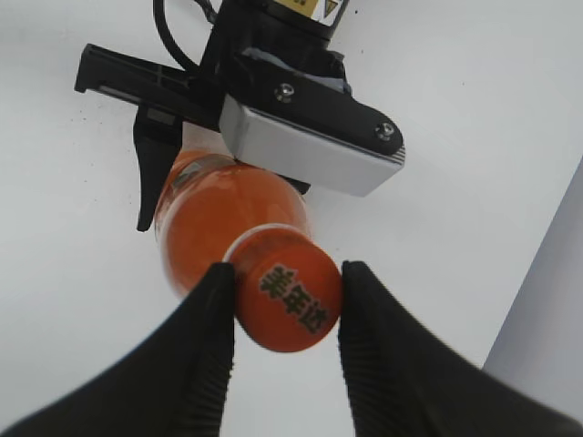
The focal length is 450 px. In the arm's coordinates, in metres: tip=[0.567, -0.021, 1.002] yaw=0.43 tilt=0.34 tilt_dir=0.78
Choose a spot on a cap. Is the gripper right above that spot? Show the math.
Cap: pixel (289, 300)
Going straight down, the gripper lands at: (289, 296)
Gap right in the image ≈ -0.004 m
Gap up in the image ≈ 0.005 m
Image right, in the arm's axes = (cos(yaw), sin(yaw)) = (cos(0.43), sin(0.43)) = (0.909, 0.417)
Image up, in the arm's axes = (-sin(yaw), cos(yaw)) = (-0.417, 0.909)
Move = gap right × image right + gap up × image up = -0.004 × (0.909, 0.417) + 0.005 × (-0.417, 0.909) = (-0.006, 0.003) m
Target = tip + move = (0.567, -0.021) + (-0.006, 0.003) = (0.561, -0.018) m
Length of the move = √((-0.006)² + 0.003²) = 0.007 m
Lined up (within 0.02 m)? 0.007 < 0.02, so yes
